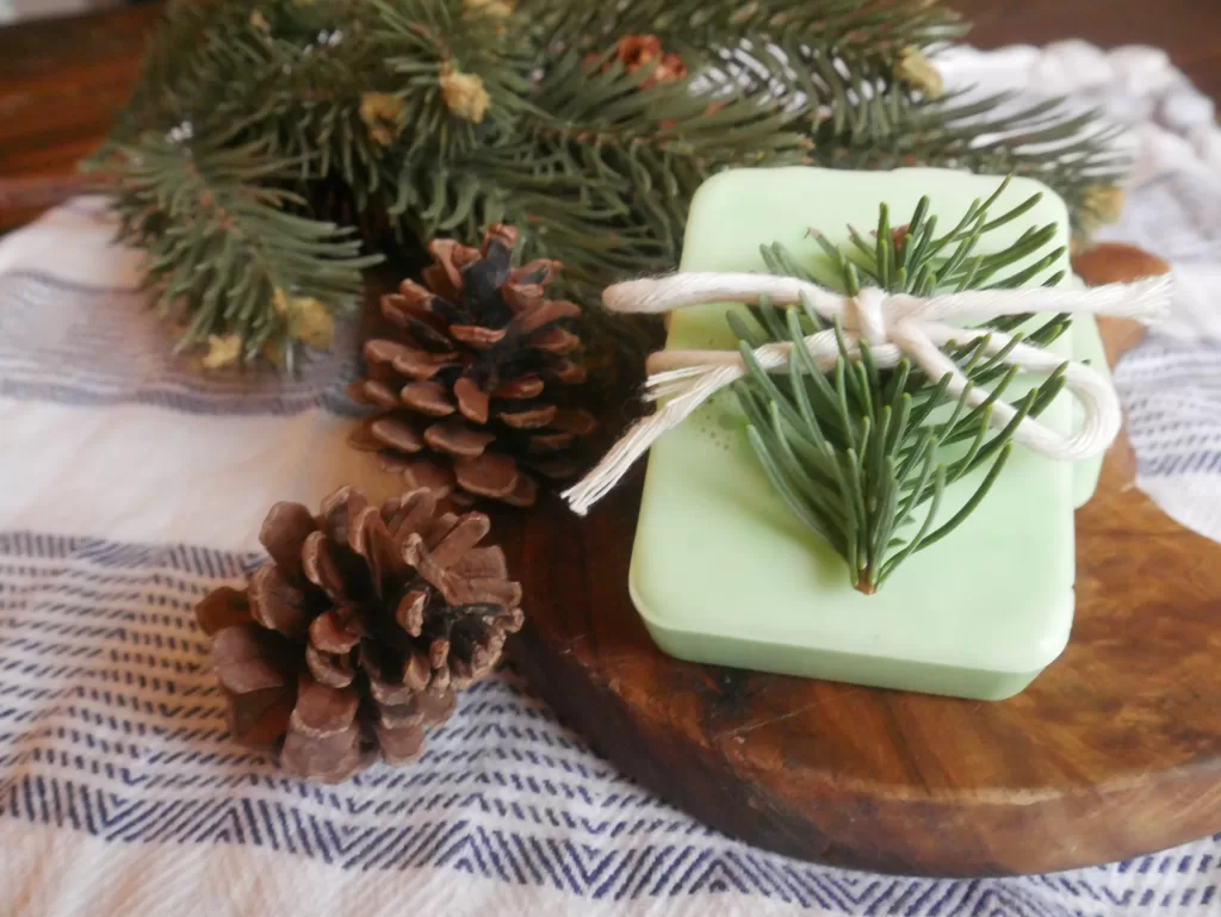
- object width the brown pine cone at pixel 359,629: 1.7 inches
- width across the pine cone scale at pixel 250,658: 0.5 inches
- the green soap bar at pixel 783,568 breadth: 2.6 inches
